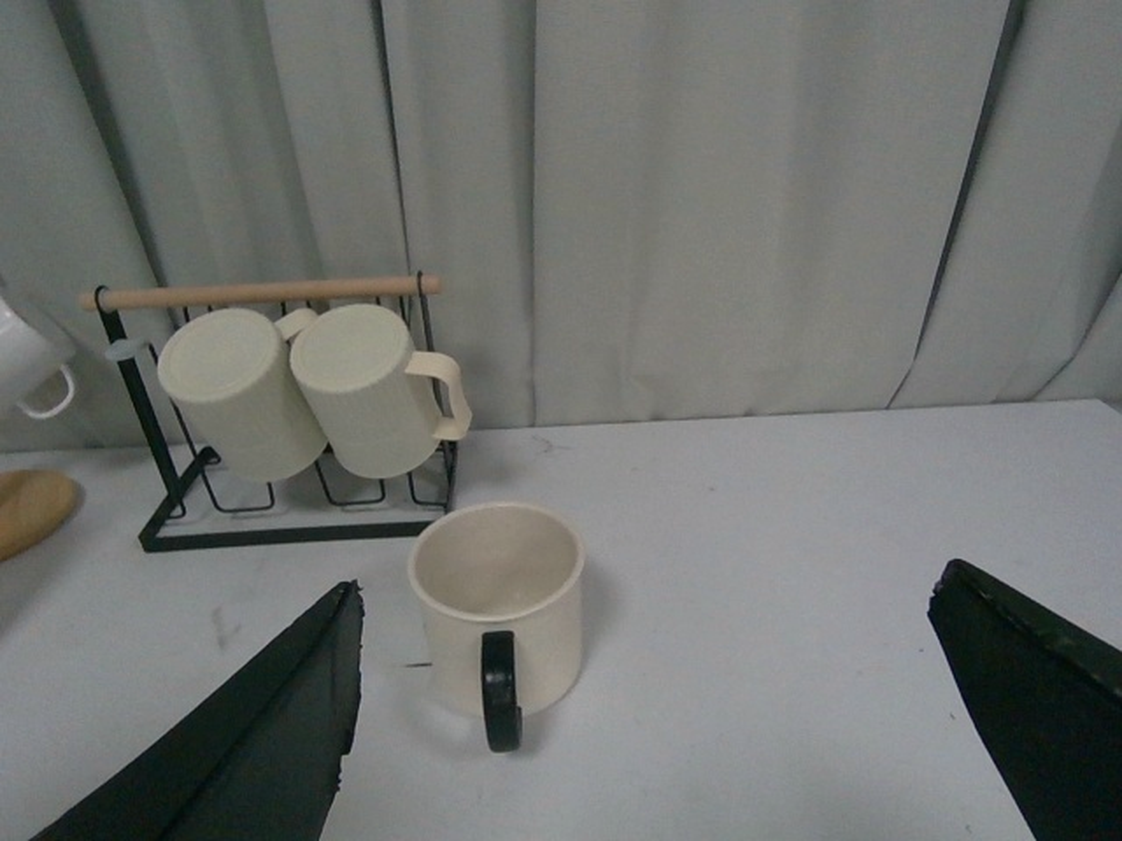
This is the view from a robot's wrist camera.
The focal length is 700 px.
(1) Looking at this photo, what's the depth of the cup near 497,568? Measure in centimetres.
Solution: I'd say 43.3 centimetres.
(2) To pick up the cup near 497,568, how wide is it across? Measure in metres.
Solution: It measures about 0.083 metres.
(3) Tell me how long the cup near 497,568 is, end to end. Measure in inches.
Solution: Best guess, 5.3 inches.
